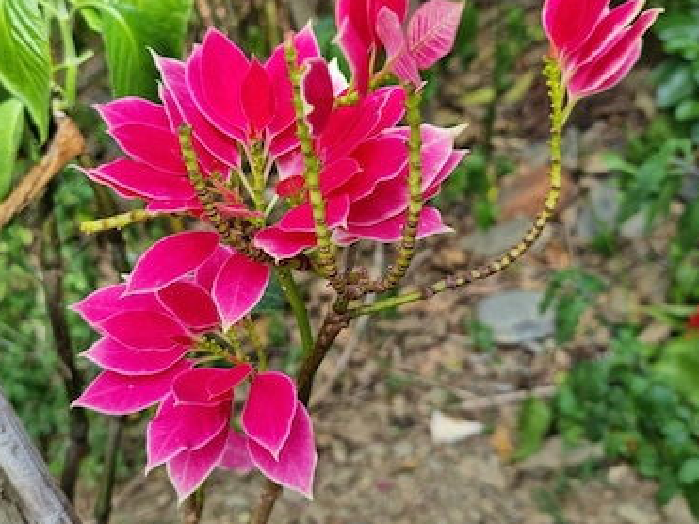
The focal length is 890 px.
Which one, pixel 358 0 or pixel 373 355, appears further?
pixel 373 355

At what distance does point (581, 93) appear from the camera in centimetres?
40

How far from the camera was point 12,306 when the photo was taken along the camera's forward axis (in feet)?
5.68

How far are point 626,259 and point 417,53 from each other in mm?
1495

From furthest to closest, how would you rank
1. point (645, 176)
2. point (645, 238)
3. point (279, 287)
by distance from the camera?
point (645, 238) → point (645, 176) → point (279, 287)

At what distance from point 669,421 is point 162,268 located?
99cm

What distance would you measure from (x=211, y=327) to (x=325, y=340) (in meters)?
0.06

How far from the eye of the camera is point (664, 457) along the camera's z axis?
1.30m

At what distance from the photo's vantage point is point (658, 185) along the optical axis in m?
1.49

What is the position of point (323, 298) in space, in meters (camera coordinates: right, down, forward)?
(-0.06, 0.08, 1.85)

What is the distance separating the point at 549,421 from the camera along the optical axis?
1.51 metres

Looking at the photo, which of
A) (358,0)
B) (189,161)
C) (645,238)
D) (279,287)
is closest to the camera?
(189,161)

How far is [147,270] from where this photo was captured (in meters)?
0.39

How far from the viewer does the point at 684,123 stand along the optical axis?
1676 millimetres

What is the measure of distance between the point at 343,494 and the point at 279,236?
118 centimetres

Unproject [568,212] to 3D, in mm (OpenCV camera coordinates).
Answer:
(456, -106, 1878)

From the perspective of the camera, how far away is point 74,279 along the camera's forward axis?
1.36 metres

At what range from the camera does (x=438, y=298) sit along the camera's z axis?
1880 mm

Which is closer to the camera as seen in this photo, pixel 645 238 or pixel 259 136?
pixel 259 136

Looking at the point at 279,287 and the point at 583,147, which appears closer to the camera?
the point at 279,287

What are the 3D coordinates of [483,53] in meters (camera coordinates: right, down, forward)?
(0.32, -0.50, 2.14)

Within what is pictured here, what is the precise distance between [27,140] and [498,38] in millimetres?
1341

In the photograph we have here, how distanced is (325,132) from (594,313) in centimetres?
130
